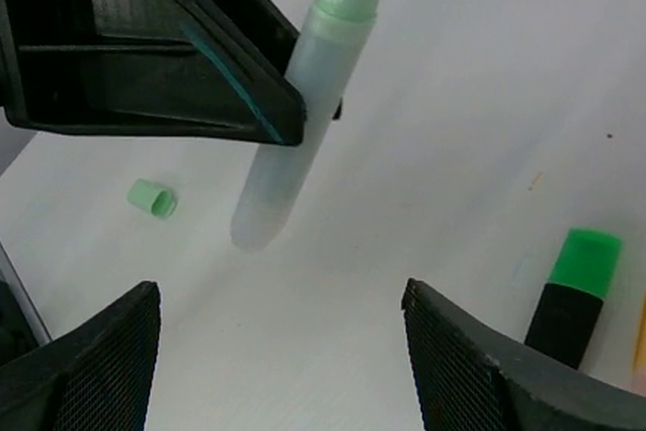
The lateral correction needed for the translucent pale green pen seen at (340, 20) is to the right.
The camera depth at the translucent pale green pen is 134 mm.
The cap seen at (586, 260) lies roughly 197 mm from the fingertips.
